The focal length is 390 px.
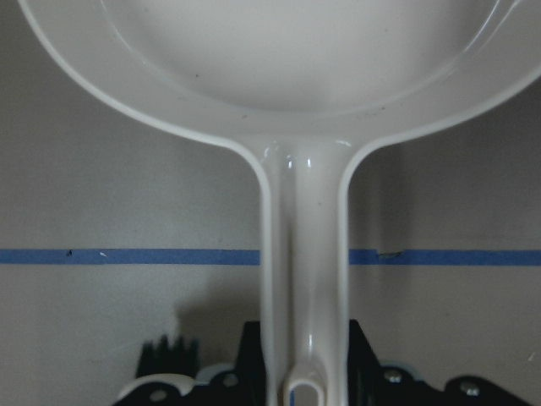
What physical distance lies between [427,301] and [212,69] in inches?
8.14

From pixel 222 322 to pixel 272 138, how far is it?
175 mm

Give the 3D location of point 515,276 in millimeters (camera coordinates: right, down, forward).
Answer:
(166, 49, 267)

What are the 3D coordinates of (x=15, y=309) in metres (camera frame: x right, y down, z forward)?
(-0.186, 0.076, 0.284)

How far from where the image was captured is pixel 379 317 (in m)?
0.274

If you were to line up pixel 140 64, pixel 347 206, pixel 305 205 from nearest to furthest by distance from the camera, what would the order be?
pixel 305 205
pixel 140 64
pixel 347 206

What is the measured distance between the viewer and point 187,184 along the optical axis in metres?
0.267

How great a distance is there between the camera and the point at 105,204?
0.890 feet

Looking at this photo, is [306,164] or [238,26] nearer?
[306,164]

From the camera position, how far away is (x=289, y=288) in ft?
0.459

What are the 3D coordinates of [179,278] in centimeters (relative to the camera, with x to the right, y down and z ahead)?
(-6.5, 5.2, 27.6)

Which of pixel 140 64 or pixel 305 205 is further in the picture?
pixel 140 64

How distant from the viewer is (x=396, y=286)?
0.888 ft

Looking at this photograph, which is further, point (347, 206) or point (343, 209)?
point (347, 206)

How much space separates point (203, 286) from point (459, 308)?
0.179 m

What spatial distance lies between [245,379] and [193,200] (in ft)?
0.570

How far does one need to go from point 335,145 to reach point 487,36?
102mm

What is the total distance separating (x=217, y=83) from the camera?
0.623ft

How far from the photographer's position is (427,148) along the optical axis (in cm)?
25.7

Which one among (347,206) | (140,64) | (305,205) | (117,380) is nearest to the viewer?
(305,205)

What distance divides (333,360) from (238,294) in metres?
0.148

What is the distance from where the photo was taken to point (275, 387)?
0.132m

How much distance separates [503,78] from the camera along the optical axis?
0.160m
